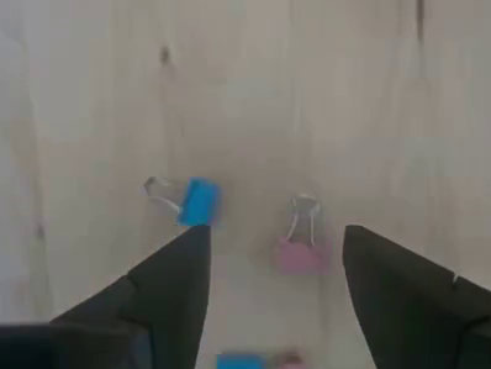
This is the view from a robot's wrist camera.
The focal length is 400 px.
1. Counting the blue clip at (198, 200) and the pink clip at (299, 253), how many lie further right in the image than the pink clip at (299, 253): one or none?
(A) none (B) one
A
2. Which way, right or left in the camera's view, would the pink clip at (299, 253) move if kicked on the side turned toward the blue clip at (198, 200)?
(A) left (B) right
B
